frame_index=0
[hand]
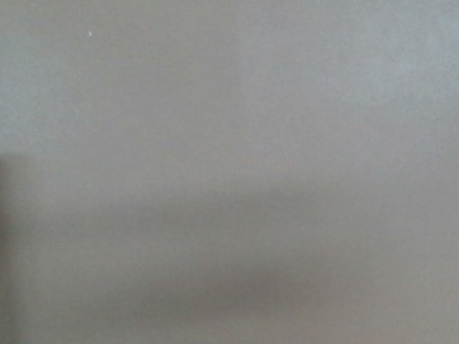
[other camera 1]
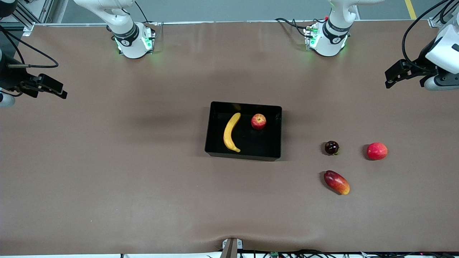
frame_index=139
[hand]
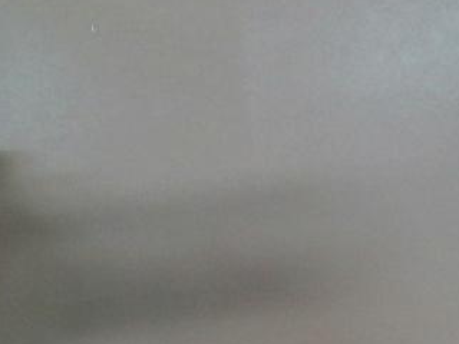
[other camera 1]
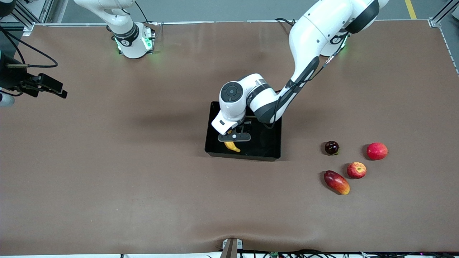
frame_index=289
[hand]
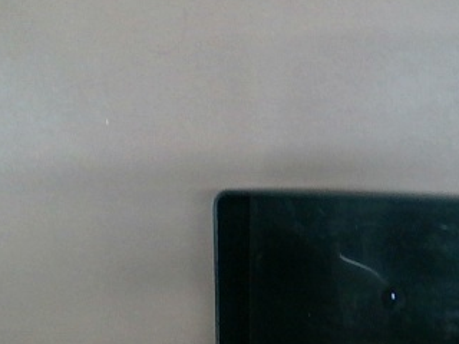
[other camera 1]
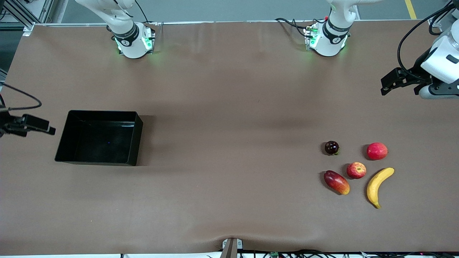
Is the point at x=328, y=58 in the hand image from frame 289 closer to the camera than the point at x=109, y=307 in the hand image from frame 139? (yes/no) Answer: Yes.
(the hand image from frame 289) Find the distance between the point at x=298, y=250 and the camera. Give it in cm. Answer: 57.5 cm.
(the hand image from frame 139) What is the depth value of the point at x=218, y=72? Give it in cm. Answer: 59.2 cm.
